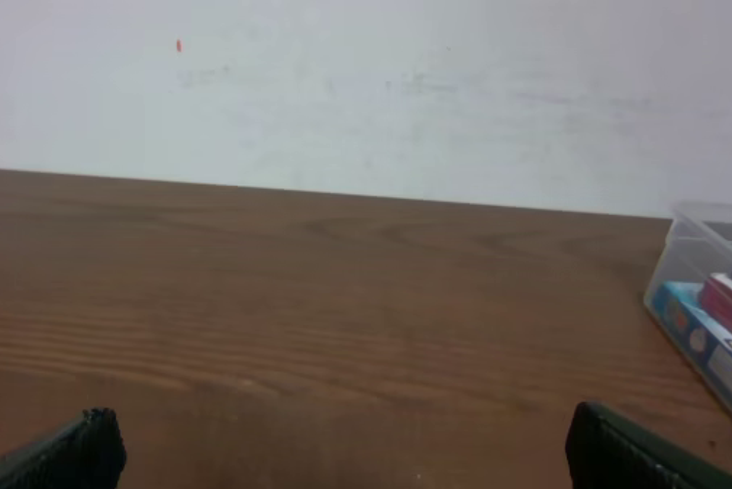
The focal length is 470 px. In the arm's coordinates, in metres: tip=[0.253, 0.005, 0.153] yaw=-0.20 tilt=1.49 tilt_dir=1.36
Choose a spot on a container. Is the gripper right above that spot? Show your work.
Container: at (718, 299)
Spot straight below the gripper: below the image
Gap right in the image: about 0.306 m
Gap up in the image: about 0.228 m
Image right, in the arm's axes = (cos(yaw), sin(yaw)) = (cos(-0.20), sin(-0.20)) = (0.980, -0.199)
Image up, in the arm's axes = (-sin(yaw), cos(yaw)) = (0.199, 0.980)
Move = gap right * image right + gap up * image up = 0.306 * (0.980, -0.199) + 0.228 * (0.199, 0.980) = (0.345, 0.163) m
Target = tip + move = (0.253, 0.005) + (0.345, 0.163) = (0.598, 0.168) m
Distance to move = sqrt(0.345^2 + 0.163^2) = 0.382 m
Lined up (within 0.02 m)? 0.382 >= 0.02, so no
